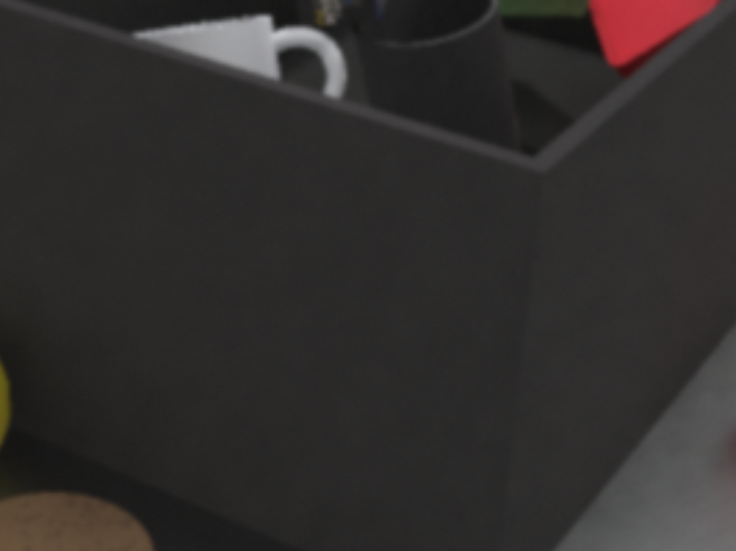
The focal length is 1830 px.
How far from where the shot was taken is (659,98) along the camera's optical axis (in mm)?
765

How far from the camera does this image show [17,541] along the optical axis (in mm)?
809

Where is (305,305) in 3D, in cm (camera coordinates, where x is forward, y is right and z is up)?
(75.9, -2.6, -1.3)

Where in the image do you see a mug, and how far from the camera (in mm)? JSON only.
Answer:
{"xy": [444, 70], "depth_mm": 1030}

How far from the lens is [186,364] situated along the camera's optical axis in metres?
0.81

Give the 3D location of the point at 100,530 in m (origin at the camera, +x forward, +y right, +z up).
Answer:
(0.819, -0.119, -0.113)

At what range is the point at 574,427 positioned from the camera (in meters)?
0.80

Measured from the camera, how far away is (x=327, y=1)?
997 millimetres

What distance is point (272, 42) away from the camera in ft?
3.28

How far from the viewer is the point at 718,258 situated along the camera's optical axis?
93.2 centimetres

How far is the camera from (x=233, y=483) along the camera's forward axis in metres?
0.83
